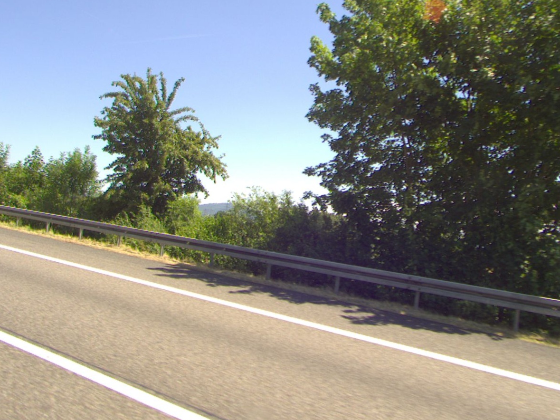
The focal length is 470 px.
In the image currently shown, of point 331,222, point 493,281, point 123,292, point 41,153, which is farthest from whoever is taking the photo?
point 41,153

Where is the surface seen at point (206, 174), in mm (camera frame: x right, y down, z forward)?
(-3168, -1503, 20665)

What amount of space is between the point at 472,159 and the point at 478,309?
425cm

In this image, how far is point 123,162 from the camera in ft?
63.9

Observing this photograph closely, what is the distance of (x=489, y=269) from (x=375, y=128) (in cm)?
473

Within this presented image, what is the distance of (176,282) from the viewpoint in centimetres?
1004

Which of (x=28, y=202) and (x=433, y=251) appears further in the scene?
(x=28, y=202)

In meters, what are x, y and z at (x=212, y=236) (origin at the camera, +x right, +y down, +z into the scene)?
(-2.30, 0.89, 16.17)

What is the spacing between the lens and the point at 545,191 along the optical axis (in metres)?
12.0

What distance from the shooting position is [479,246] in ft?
37.2

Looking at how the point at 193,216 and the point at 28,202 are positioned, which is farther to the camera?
the point at 28,202

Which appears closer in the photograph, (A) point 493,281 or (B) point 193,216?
(A) point 493,281

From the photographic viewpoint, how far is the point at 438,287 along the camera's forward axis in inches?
380

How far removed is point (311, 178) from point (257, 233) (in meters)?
3.78

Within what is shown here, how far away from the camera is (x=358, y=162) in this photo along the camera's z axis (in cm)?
1552

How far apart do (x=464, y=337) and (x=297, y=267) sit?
4637 mm

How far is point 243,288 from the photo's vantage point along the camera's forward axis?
10.4 meters

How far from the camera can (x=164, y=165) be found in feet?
63.0

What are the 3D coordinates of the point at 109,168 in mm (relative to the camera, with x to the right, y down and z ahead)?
(-6909, -1614, 19395)

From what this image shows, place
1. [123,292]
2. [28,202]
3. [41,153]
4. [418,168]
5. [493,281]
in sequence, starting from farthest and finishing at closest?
[41,153] > [28,202] > [418,168] > [493,281] > [123,292]

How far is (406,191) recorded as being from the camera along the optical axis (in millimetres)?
14774

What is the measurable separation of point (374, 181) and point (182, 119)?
32.1 feet

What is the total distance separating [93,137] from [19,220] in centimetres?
458
